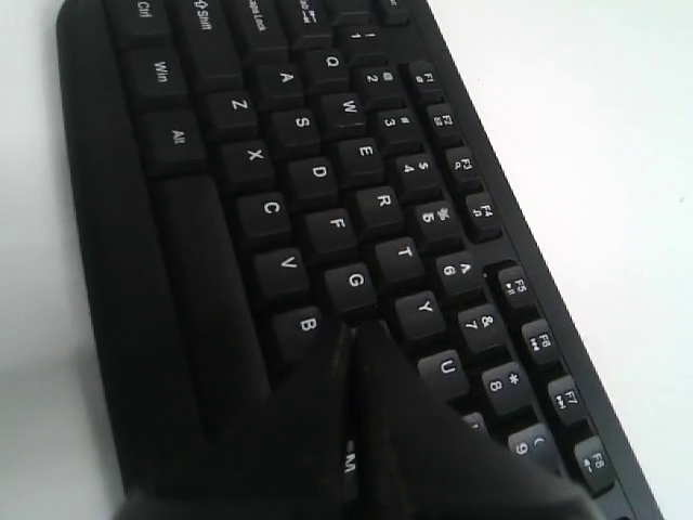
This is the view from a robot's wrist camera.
Input: Estimate the real-world distance between pixel [528, 415] and pixel [578, 466]. Report lengths in centimeters.
Output: I get 2.0 cm.
Input: Compute the depth of pixel [528, 415] in camera coordinates. Report lengths in centimeters.
Output: 16.6 cm.
Input: camera to pixel [578, 466] longer than camera to pixel [347, 34]?
Output: no
Input: Is pixel [172, 323] in front of pixel [422, 268], as seen from the camera?
Output: yes
